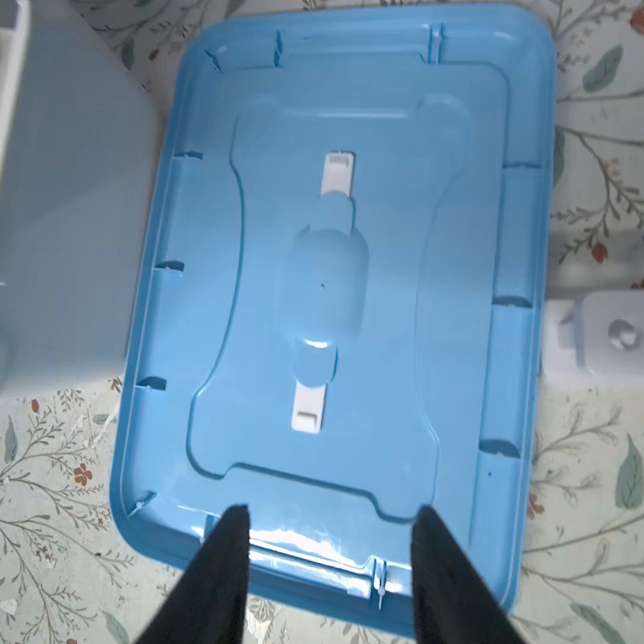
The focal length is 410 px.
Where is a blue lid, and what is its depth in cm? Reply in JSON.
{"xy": [370, 290], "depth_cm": 25.4}
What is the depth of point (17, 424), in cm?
30.7
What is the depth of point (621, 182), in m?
0.23
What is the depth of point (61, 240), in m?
0.21
